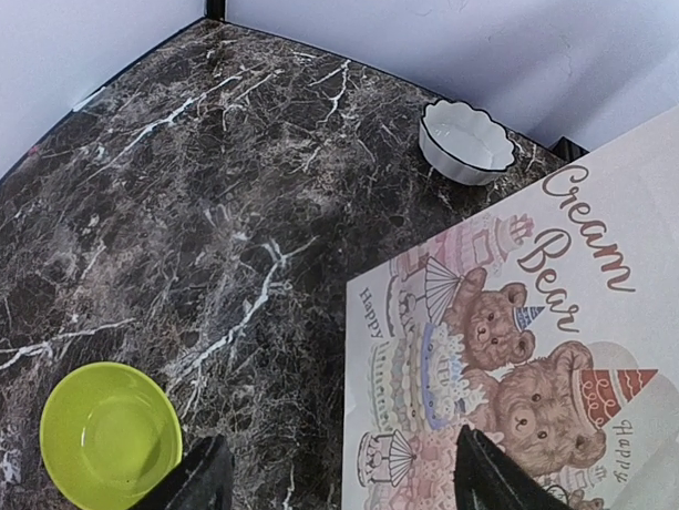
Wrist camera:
Input: Depth of the lime bowl seen at (106, 435) from the viewer?
A) 24 cm
B) 5 cm
C) 51 cm
D) 11 cm
Output: A)
Input: What's the z-distance of pixel (201, 37) from the camera?
A) 55 cm
B) 26 cm
C) 239 cm
D) 115 cm
Output: A)
Input: I need to know if pixel (214, 491) is closer than 5 cm to the camera.
A) Yes
B) No
Output: B)
Input: Does pixel (514, 277) fall at a range of less than 50 cm from the camera?
A) No
B) Yes
Output: B)
Input: State how much farther from the camera pixel (374, 502) is than pixel (521, 455).
A) 4 cm
B) 2 cm
C) 9 cm
D) 6 cm
Output: D)
